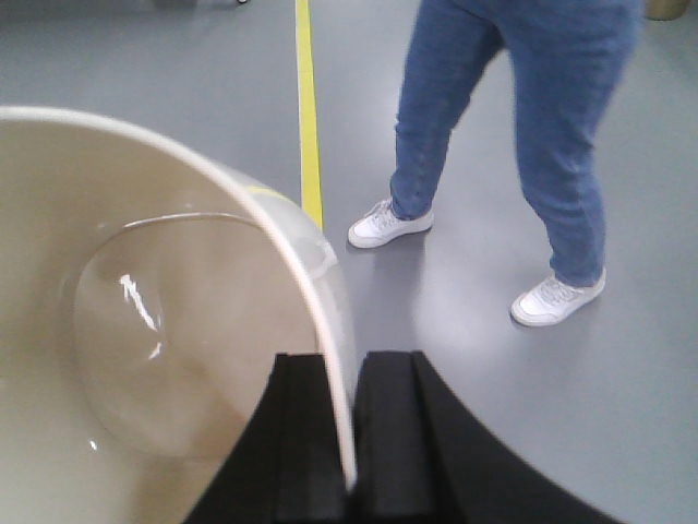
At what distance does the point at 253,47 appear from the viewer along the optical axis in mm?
2038

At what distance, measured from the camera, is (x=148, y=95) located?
187.6cm

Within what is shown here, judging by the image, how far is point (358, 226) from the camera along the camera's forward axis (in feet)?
4.680

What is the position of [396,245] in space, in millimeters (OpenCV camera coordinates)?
(122, 2, 1421)

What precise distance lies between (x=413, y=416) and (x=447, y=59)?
3.181 ft

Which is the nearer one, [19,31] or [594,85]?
[594,85]

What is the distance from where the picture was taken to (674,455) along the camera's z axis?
3.494 feet

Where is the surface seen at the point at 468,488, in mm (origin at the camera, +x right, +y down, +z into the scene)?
(16, 32, 72)

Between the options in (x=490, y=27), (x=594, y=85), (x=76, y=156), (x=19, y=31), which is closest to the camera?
(x=76, y=156)

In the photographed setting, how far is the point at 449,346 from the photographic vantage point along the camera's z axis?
1.226 metres

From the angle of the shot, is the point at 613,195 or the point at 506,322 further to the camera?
the point at 613,195

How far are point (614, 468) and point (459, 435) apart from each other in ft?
3.810

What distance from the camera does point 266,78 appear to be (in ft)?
6.273

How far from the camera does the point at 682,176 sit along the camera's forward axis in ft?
5.000

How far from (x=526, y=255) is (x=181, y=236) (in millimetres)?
1295

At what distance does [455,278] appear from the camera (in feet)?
4.403

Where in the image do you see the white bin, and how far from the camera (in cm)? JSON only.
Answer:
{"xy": [141, 328], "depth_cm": 18.8}

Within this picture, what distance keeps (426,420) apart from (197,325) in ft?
0.393
